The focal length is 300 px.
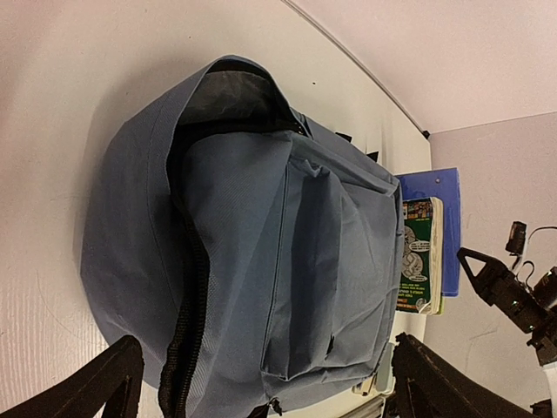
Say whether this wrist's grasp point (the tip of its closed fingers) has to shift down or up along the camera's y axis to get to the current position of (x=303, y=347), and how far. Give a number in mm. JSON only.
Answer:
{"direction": "down", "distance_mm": 84}

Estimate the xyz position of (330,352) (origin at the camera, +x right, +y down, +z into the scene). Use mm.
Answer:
(64, 160, 288)

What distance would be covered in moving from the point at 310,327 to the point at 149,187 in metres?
0.192

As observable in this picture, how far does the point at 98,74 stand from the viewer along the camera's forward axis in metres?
0.232

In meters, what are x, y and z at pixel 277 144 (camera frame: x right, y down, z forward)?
(0.006, -0.057, 0.279)

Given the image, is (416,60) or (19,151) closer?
(19,151)

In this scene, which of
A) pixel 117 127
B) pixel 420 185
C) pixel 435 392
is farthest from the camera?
pixel 420 185

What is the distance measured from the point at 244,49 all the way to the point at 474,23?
0.465 m

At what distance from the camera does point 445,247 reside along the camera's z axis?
45.4 cm

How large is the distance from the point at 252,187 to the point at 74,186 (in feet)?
0.511

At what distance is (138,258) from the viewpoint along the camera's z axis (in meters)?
0.159

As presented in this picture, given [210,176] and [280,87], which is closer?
[210,176]

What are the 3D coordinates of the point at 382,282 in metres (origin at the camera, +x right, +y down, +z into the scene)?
(0.142, 0.101, 0.352)

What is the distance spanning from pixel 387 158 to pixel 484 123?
46.1 centimetres

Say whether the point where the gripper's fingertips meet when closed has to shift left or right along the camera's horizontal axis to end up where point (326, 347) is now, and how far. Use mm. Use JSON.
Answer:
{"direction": "right", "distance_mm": 52}

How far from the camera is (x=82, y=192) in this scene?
220 mm

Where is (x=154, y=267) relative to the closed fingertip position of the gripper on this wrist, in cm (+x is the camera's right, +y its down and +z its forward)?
(-6.5, -1.6, 6.0)

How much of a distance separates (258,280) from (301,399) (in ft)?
0.599

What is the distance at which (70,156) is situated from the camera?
215 millimetres

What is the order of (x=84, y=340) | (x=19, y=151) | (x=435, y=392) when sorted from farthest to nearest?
(x=84, y=340) → (x=19, y=151) → (x=435, y=392)

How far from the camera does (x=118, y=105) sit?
0.807 ft

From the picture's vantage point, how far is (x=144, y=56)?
10.44 inches

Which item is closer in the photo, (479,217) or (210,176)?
(210,176)

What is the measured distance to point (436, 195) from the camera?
485 mm

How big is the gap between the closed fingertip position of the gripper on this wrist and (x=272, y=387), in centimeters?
19.2

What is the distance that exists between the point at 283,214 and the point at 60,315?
22.8 centimetres

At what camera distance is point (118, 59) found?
0.246 meters
